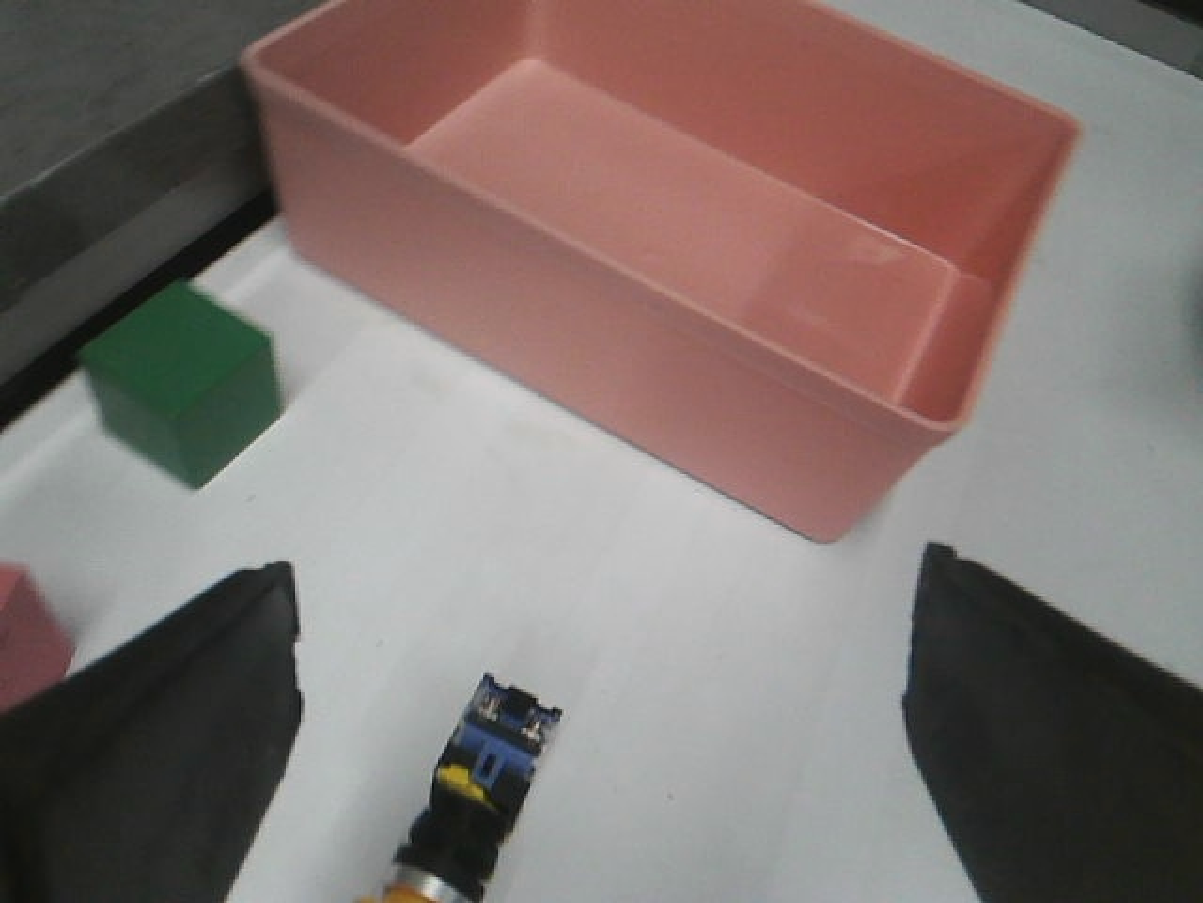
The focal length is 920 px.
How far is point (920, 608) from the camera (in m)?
0.10
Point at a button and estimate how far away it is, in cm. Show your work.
Pixel: (482, 783)
Opposite edges: (431, 787), (513, 825)
Size in the image = √((513 − 431)² + (825 − 787)²) = 90 px
Actual size ≈ 2.8 cm
Distance = focal length × actual size ÷ size in the image = 920 × 2.8 ÷ 90 = 28.6 cm
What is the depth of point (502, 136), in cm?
52.6
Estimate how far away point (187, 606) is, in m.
0.09
